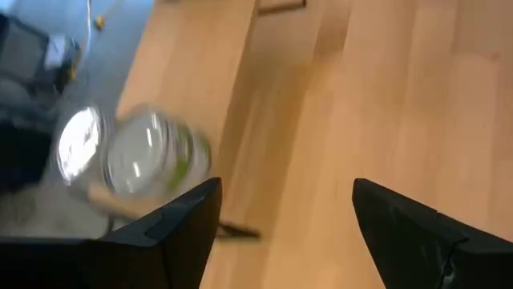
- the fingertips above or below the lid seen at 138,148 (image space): below
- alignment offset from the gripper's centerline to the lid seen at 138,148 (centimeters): left 13.5, down 3.7
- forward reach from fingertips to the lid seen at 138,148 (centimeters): 15.4
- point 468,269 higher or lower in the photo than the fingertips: lower
